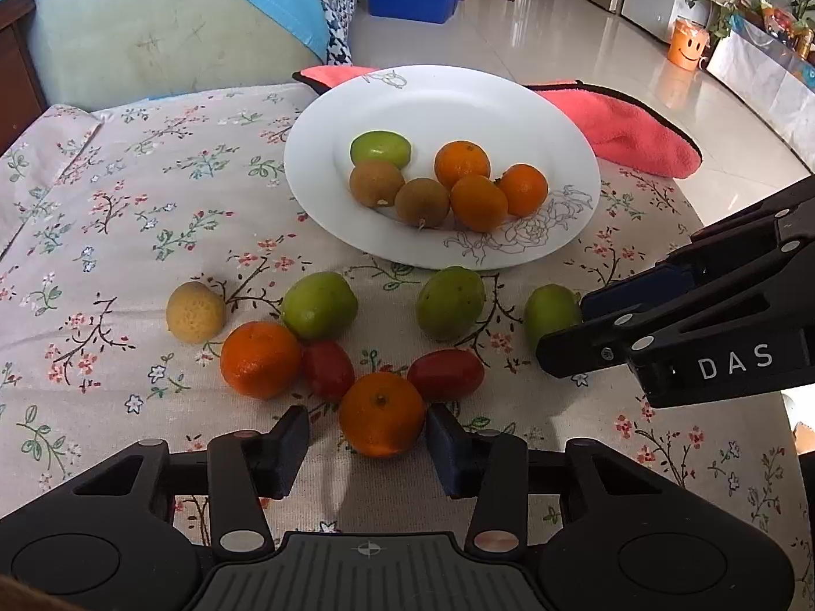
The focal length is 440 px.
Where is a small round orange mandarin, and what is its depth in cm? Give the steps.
Pixel: (382, 413)
Edges: (382, 372), (382, 457)
Apparent span = 457 - 372 = 85 px
Physical span ≈ 3.1 cm
Distance from the camera = focal length · physical span / apparent span = 440 · 3.1 / 85 = 16.0 cm
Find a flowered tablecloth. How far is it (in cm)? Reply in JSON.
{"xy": [80, 258], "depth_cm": 22.9}
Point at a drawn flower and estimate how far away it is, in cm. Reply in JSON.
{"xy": [395, 81], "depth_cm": 30.5}
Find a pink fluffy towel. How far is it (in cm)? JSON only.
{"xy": [638, 136], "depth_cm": 27.1}
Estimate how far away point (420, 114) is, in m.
0.293
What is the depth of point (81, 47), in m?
0.309
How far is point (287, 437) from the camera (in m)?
0.112
